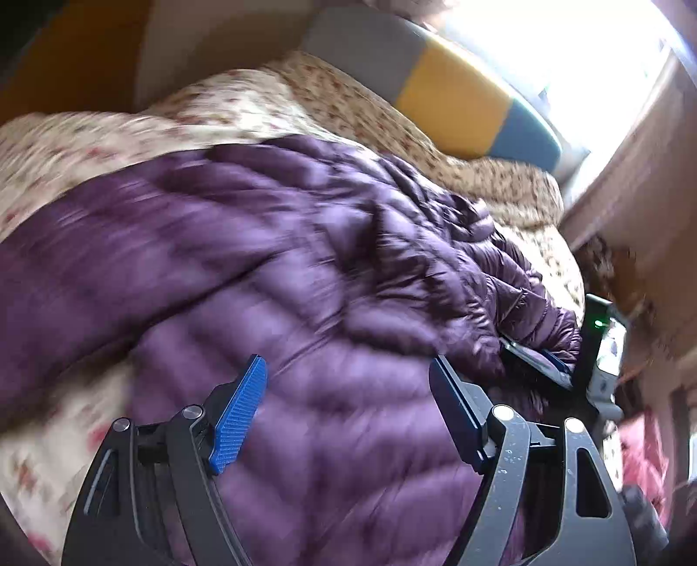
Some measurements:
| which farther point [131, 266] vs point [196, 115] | Point [196, 115] |
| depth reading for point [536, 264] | 597 mm |
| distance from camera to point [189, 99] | 395 mm |
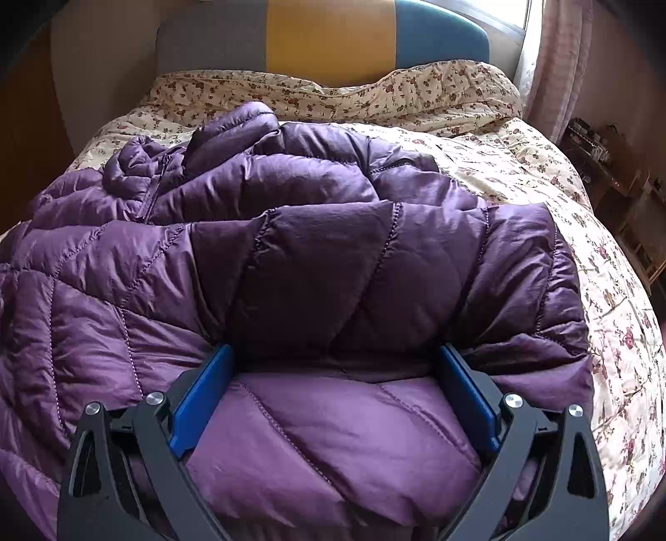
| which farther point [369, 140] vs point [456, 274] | Point [369, 140] |
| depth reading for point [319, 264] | 105 mm |
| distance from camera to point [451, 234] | 109 mm |
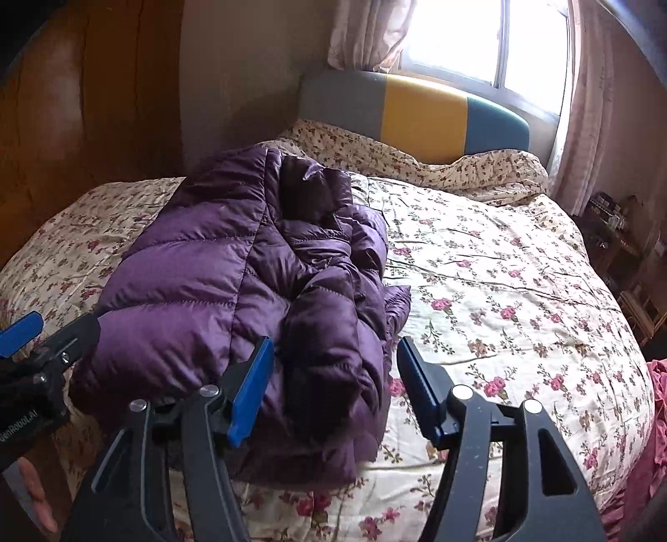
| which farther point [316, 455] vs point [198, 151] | Point [198, 151] |
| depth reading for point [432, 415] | 68 mm |
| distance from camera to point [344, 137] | 963 mm |
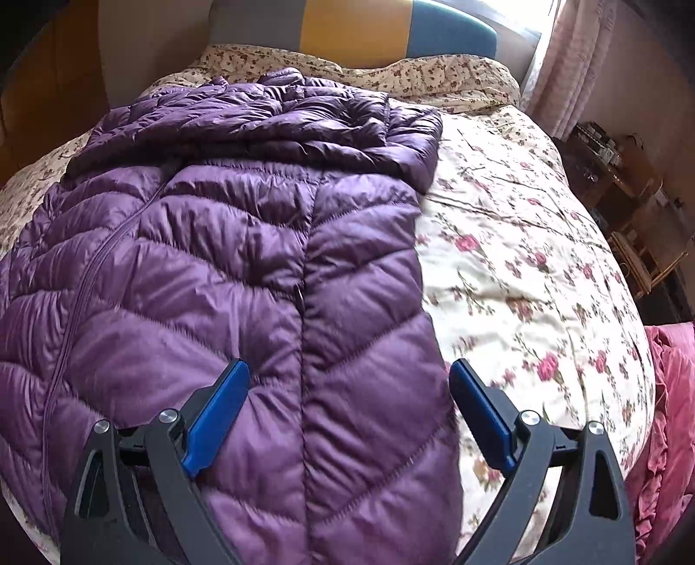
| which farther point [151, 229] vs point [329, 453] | Point [151, 229] |
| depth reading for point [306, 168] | 208 mm |
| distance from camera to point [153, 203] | 158 mm |
